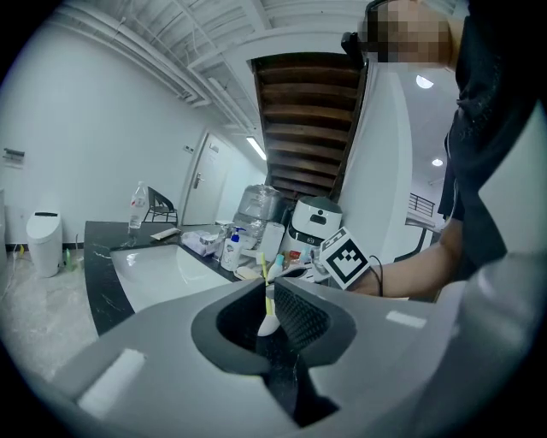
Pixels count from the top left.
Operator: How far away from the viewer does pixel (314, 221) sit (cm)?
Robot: 130.4 centimeters.
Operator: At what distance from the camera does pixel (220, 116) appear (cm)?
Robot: 231.9 centimeters.
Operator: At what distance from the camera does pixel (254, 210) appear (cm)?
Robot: 160.7 centimeters.
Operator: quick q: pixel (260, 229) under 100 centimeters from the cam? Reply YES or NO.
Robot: NO.
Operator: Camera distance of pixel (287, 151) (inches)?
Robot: 76.3 inches.
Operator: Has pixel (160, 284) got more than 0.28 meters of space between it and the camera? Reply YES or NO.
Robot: YES.
